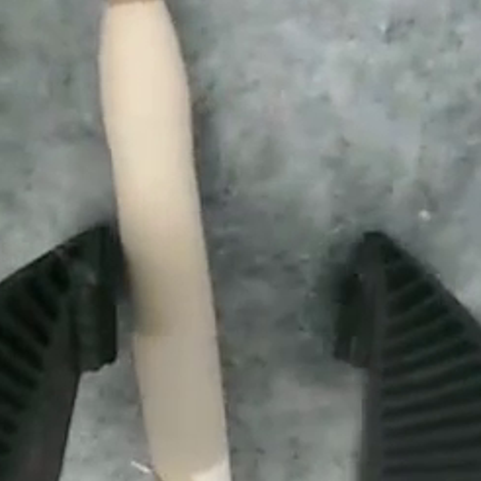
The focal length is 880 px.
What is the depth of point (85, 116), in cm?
11.4
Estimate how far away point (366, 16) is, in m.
0.114
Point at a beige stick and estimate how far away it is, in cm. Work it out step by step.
Position in the image: (155, 178)
Edge pixels: (130, 275), (208, 266)
Span in the image = √((208 − 130)² + (275 − 266)²) = 79 px
Actual span ≈ 1.0 cm
Depth = focal length × actual span / span in the image = 880 × 1.0 / 79 = 11.1 cm
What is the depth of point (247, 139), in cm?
11.6
